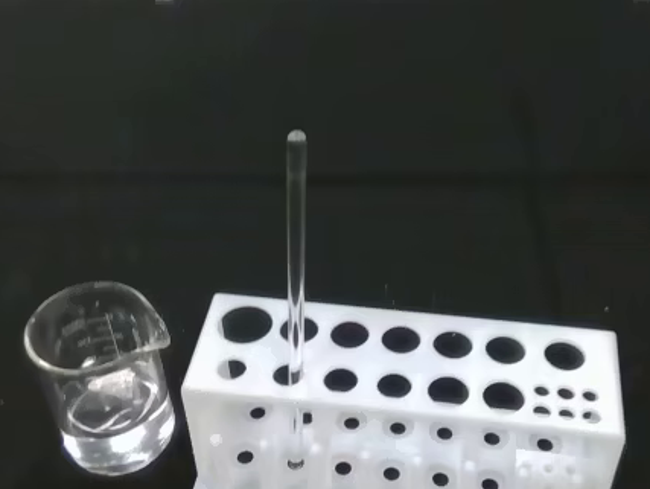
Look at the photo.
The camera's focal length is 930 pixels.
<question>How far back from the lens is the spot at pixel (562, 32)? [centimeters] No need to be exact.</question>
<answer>Looks like 91 cm.</answer>
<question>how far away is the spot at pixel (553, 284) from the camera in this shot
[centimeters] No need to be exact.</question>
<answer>The camera is 66 cm from the spot at pixel (553, 284).</answer>
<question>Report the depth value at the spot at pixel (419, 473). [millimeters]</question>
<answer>479 mm or so.</answer>
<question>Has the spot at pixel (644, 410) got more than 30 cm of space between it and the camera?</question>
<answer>Yes.</answer>
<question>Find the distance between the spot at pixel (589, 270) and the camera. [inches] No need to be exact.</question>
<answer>Somewhere near 26 in.</answer>
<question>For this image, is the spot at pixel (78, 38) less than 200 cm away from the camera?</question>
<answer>Yes.</answer>
